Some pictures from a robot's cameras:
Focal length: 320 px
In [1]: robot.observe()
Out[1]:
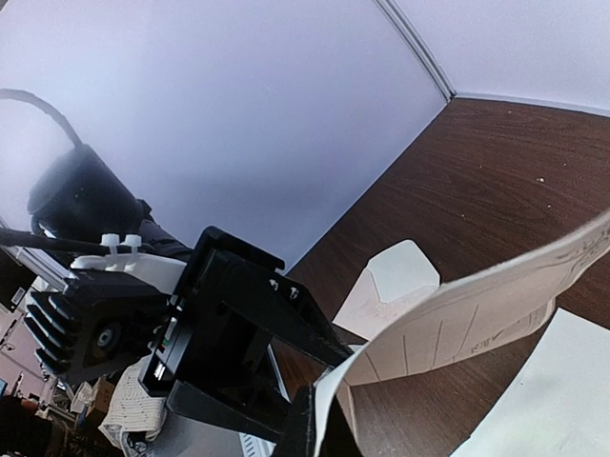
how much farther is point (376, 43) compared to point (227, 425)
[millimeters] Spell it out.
five hundred thirty-eight millimetres

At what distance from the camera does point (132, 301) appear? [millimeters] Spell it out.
one hundred six millimetres

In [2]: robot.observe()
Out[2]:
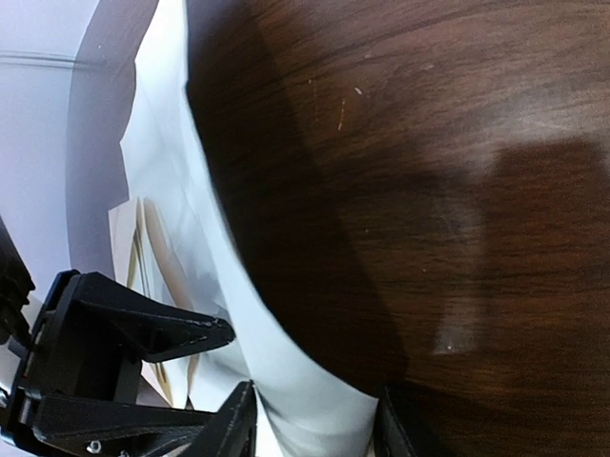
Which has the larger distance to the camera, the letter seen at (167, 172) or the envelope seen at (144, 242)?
the envelope

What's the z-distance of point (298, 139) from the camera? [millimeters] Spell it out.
one hundred eight millimetres

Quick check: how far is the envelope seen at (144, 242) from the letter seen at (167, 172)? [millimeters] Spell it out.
sixty-four millimetres

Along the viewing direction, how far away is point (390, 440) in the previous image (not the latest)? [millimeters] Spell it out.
three hundred twenty-seven millimetres

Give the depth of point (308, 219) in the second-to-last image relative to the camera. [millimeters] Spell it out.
seven hundred sixty-two millimetres

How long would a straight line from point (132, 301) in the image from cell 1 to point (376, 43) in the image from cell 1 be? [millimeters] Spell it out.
seven hundred fifty-seven millimetres

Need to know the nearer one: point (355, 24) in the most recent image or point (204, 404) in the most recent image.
point (355, 24) in the most recent image

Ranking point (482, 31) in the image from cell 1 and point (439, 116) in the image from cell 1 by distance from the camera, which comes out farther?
point (439, 116) in the image from cell 1

